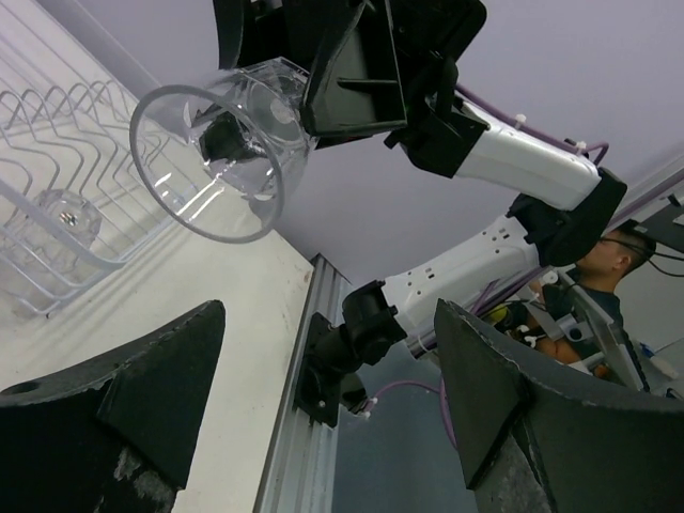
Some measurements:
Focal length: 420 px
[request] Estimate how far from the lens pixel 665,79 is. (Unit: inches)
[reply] 27.3in
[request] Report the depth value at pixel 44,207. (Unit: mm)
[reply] 307mm
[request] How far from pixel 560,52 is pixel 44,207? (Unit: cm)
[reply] 75.2cm
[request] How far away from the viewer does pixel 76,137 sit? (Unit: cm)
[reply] 52.1cm
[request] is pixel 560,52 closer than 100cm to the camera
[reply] yes
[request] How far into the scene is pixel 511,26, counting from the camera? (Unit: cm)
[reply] 66.7cm
